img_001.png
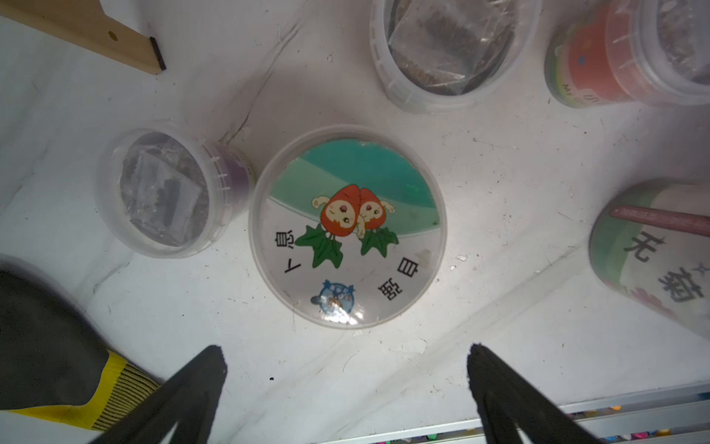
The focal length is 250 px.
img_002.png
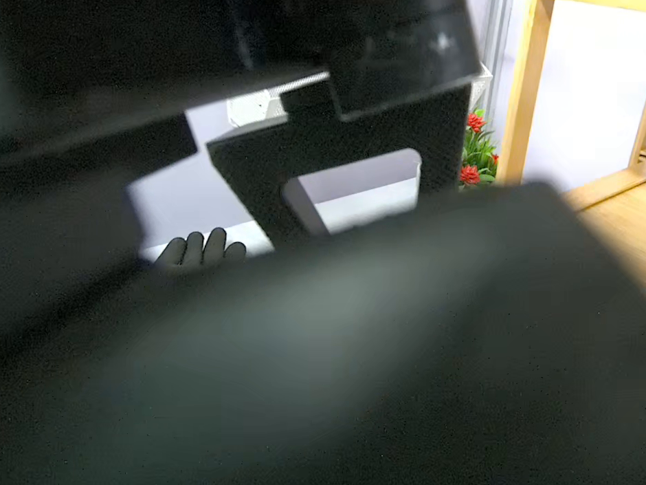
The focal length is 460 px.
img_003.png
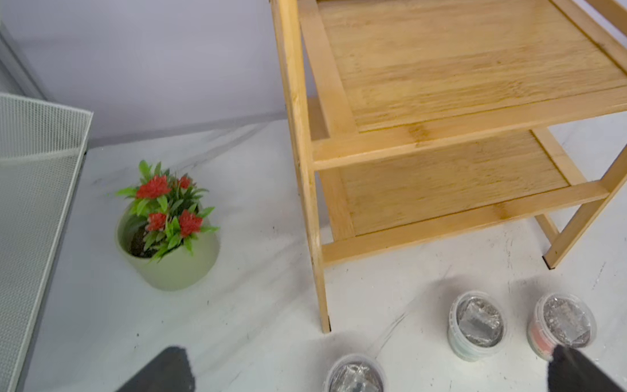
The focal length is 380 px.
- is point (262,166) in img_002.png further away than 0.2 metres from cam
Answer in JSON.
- {"value": false}
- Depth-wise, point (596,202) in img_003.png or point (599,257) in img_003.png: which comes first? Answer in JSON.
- {"value": "point (596,202) in img_003.png"}
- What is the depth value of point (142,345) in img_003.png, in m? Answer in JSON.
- {"value_m": 0.544}
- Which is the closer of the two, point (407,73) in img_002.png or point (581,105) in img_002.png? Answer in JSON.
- {"value": "point (407,73) in img_002.png"}
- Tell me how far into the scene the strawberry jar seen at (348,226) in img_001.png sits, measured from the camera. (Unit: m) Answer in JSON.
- {"value_m": 0.104}
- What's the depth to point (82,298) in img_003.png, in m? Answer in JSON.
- {"value_m": 0.588}
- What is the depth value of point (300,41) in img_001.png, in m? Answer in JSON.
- {"value_m": 0.167}
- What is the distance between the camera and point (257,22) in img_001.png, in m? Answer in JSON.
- {"value_m": 0.166}
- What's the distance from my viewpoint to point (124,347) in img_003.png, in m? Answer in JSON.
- {"value_m": 0.547}
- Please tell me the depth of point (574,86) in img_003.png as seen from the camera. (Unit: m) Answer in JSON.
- {"value_m": 0.297}
